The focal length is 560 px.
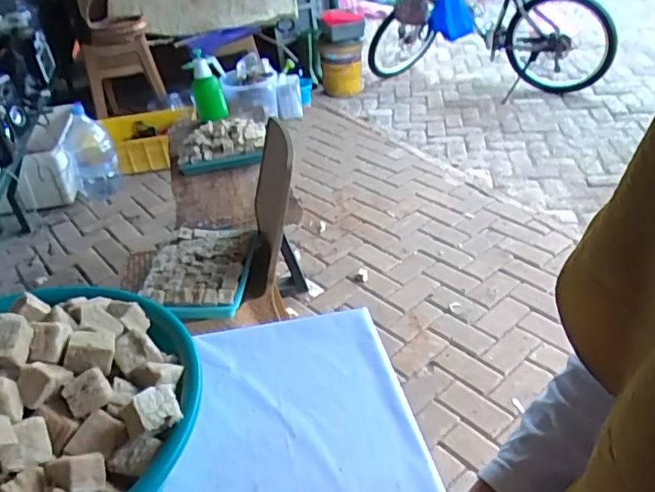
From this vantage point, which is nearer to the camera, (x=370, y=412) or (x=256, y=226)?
(x=370, y=412)

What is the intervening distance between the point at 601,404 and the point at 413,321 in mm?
1498

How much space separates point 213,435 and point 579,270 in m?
0.443

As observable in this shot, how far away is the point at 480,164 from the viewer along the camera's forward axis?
2.757 m

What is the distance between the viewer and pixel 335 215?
2.448 metres

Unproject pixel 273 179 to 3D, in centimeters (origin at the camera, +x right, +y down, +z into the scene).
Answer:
(-14.5, -18.0, 151.3)

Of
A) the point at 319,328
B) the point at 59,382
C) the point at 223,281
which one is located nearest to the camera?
the point at 59,382

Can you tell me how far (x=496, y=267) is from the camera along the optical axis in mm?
2050

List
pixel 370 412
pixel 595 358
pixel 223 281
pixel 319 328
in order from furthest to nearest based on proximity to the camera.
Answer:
pixel 223 281, pixel 319 328, pixel 370 412, pixel 595 358

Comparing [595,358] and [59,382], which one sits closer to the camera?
[595,358]

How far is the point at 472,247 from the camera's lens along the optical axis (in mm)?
2159

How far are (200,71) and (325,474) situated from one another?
1.918 m

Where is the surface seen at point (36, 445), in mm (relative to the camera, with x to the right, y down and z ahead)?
(-234, 160, 451)

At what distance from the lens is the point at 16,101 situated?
2.346 m

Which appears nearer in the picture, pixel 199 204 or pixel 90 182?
pixel 199 204

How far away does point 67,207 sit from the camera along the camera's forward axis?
2681mm

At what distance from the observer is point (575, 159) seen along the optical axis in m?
2.681

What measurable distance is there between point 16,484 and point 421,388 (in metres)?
1.344

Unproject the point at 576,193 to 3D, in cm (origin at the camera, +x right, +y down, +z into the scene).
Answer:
(110.5, -23.2, 248.9)

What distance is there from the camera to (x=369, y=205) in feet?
8.139

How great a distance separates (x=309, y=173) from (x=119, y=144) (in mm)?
951

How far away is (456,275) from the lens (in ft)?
6.728

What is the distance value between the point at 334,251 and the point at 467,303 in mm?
582
